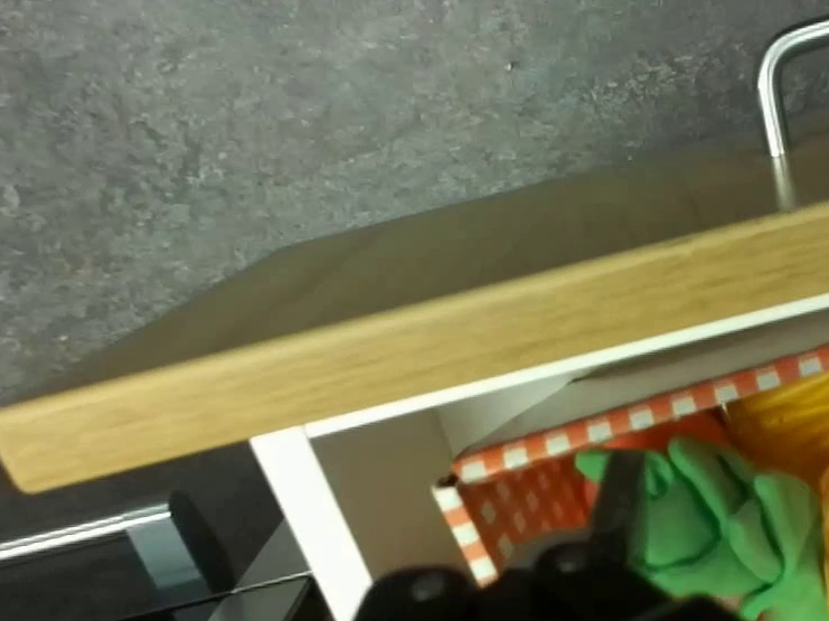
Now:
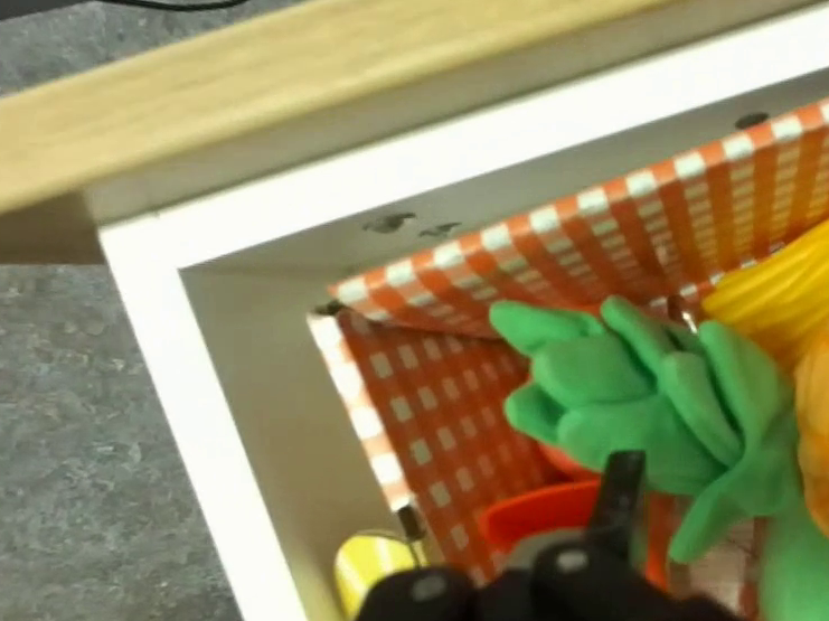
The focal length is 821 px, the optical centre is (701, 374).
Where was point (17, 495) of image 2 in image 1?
out of view
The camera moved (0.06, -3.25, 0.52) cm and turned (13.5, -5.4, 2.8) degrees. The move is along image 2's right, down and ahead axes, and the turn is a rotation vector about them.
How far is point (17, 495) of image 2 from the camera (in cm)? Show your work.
In image 1: out of view, so can't triangulate
Estimated depth ≈ 104.5 cm
